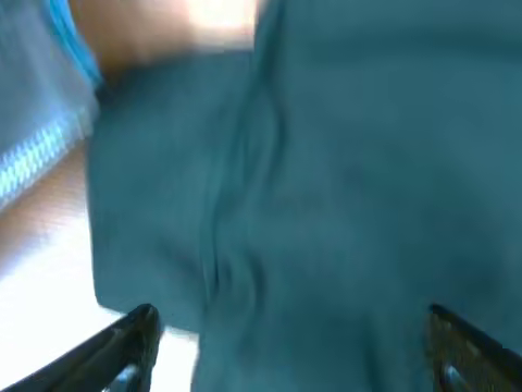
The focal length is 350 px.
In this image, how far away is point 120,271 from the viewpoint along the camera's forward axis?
0.204m

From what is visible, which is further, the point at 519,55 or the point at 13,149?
the point at 519,55

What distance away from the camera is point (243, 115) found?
0.202 meters

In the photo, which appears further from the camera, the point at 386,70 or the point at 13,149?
the point at 386,70

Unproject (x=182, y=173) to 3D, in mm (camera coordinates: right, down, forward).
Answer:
(-43, -12, 202)

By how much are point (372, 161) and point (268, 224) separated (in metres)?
0.073

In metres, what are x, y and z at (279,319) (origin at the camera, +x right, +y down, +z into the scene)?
(0.012, 0.075, 0.213)

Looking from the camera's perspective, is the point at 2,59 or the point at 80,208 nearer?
the point at 2,59

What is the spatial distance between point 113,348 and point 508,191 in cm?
24.4

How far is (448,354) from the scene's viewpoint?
0.076 metres

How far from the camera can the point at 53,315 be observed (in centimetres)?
20.3

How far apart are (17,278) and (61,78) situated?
0.113 m

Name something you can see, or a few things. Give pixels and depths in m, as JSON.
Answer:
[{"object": "fabric", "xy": [382, 163], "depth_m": 0.211}]

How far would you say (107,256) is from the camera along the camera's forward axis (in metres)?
0.203

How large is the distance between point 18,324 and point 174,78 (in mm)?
157

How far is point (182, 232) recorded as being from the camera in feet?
0.672

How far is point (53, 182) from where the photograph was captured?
197 mm

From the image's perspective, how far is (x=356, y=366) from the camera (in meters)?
0.220
